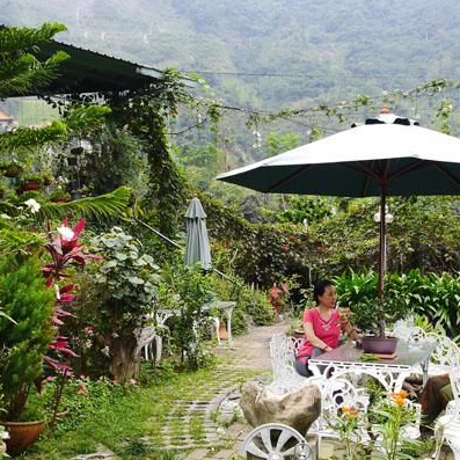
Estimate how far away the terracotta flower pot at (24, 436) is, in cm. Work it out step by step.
Edge pixels: (3, 424), (45, 424)
Real size: about 25.1 cm
Apparent size = 45 - 3 = 42 px
Focal length: about 590 px
Distance = focal length * real size / apparent size = 590 * 25.1 / 42 = 352.6 cm
